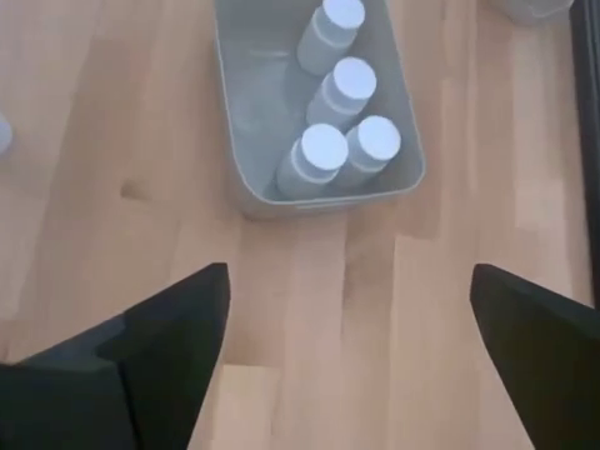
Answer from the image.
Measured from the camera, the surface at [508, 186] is 42.3cm away.
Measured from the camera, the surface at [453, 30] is 45.1cm away.
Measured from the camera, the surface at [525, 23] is 47.3cm away.
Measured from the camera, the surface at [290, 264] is 33.9cm away.
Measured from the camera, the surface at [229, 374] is 30.7cm away.
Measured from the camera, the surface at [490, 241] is 40.1cm away.
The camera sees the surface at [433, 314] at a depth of 36.6cm.
